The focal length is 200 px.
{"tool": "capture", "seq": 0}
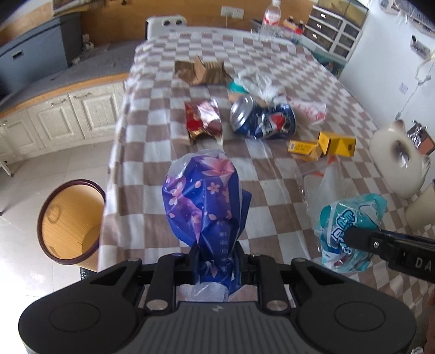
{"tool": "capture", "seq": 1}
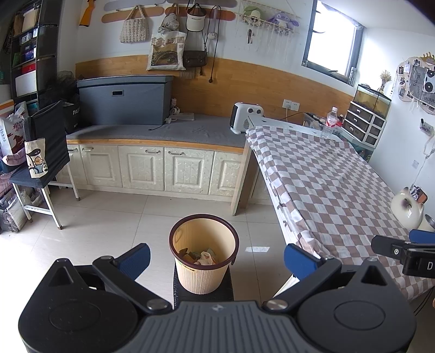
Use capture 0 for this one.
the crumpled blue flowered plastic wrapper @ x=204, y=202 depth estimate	13.0 cm
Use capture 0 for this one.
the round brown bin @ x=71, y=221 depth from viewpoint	55.2 cm
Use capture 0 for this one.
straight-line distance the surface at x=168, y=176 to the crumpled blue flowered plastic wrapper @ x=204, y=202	3.7 cm
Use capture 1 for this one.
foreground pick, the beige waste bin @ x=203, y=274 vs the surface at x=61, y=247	the beige waste bin @ x=203, y=274
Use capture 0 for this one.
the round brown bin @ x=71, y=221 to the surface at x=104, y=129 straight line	77.9 cm
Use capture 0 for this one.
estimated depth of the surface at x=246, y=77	33.3 cm
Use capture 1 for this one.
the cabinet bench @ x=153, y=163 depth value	138.2 cm
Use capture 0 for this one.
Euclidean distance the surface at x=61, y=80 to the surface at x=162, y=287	125.8 cm
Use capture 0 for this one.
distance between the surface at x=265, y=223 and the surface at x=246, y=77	27.8 cm
